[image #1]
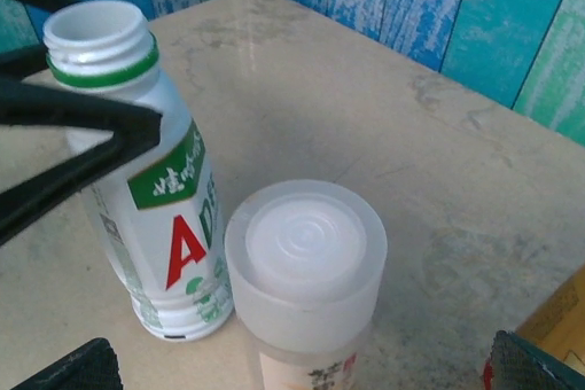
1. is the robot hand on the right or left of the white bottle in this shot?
Right
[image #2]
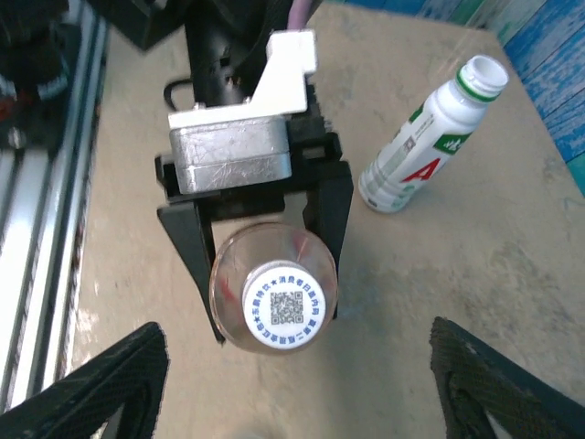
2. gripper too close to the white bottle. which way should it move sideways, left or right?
Left
